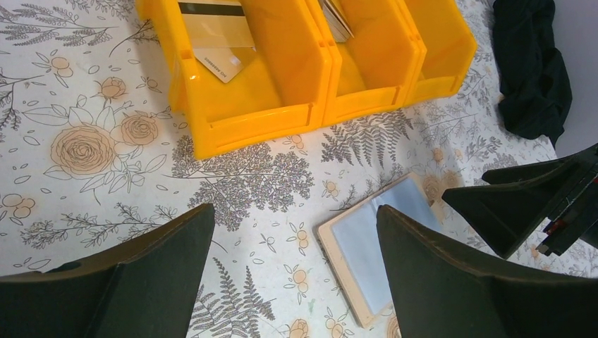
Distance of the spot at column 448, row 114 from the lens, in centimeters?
Roughly 43.9 cm.
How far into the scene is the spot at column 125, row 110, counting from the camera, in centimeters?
Roughly 24.0 cm.
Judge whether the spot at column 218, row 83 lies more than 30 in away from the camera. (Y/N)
N.
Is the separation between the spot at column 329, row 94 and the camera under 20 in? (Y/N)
Y.
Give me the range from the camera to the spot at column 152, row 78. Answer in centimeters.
Roughly 25.7 cm.
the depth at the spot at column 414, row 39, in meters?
Roughly 0.307 m.
